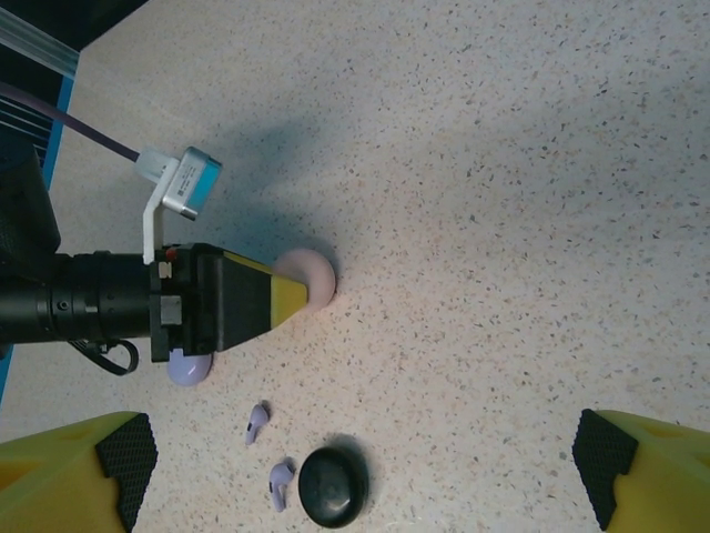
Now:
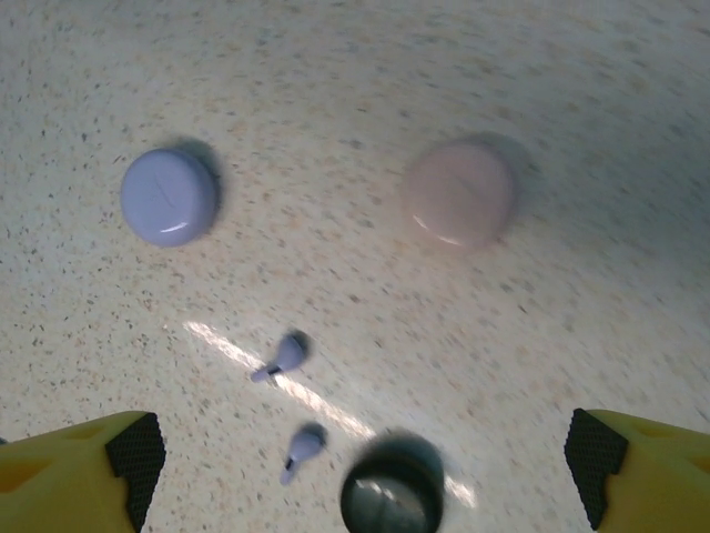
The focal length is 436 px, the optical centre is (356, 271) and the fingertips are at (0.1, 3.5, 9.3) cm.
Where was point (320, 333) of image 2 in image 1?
[273, 396]
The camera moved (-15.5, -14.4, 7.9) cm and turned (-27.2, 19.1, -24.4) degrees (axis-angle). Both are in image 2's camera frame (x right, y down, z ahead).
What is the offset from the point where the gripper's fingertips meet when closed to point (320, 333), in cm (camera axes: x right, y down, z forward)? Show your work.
Match in image 1: (273, 396)
Lens distortion: small
Corrected for the turn = (273, 396) rotated by (27.2, -19.1, 24.4) degrees = (102, 104)
Parallax in y = 104 - 333 = -229 px
Pixels from centre = 104 - 271 = -167 px
Depth = (focal length × move down - pixels from centre × move ahead) / parallax = (436 × (-14.4) - (-167) × 7.9) / (-229) = (-6278.4 - (-1319.3)) / (-229) = -4959.1 / (-229) = 21.7 cm
Right of the camera = (x - centre x) × depth / focal length = (320 - 356) × 21.7 / 436 = -1.8 cm
Down from the camera = (y - centre y) × depth / focal length = (333 - 271) × 21.7 / 436 = 3.1 cm
Offset = (right, down, depth) - fingertips = (-1.8, 3.1, 21.7) - (0.1, 3.5, 9.3) = (-1.9, -0.4, 12.4) cm
Would closing now pinch that exact spot? no
